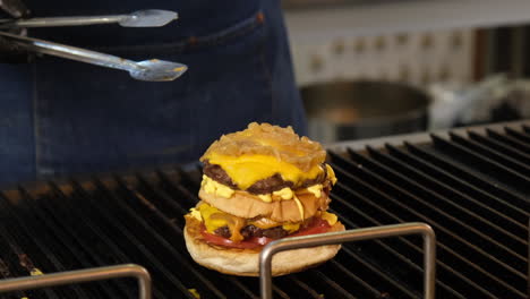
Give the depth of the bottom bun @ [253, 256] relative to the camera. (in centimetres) 86.6 cm.
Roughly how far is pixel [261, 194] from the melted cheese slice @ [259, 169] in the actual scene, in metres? 0.018 m.
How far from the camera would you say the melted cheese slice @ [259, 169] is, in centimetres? 85.8 cm.
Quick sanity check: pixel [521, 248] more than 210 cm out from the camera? Nope.
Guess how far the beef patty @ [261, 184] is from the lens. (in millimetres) 857 mm.
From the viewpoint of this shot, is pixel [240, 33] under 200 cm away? Yep.
